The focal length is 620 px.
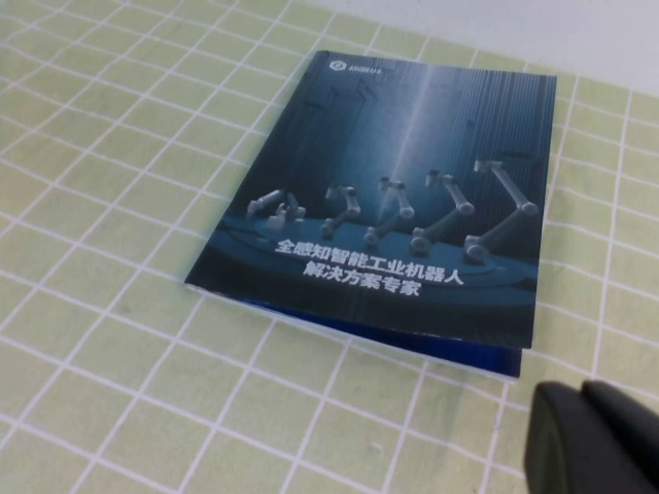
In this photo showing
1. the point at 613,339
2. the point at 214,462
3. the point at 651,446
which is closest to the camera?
the point at 651,446

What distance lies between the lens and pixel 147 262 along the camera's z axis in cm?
40.8

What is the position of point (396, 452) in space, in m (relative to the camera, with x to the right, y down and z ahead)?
(0.038, 0.104, 0.340)

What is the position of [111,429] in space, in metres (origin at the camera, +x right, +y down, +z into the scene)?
(-0.115, 0.090, 0.336)

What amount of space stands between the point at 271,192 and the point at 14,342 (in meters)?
0.19

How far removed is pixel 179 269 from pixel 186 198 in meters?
0.07

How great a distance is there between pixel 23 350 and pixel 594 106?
19.32 inches

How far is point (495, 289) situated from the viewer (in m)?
0.41

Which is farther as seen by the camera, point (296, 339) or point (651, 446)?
point (296, 339)

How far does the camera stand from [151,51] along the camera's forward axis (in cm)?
55.3

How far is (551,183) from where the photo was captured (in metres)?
0.49

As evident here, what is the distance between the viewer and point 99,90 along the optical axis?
51.4 centimetres

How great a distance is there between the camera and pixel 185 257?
41.3cm

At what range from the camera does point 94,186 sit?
1.465ft

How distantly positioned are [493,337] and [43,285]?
279 mm

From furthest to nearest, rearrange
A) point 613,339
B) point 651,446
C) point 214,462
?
point 613,339, point 214,462, point 651,446

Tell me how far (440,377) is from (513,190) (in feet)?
0.56

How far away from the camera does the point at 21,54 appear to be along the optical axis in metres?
0.53

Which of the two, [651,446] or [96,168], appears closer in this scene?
[651,446]

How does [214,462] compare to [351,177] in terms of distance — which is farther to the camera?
[351,177]

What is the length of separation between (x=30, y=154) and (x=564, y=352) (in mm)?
395

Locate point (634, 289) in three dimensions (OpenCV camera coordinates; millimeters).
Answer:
(208, 20, 427)

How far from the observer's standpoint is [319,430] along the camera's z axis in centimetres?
34.5
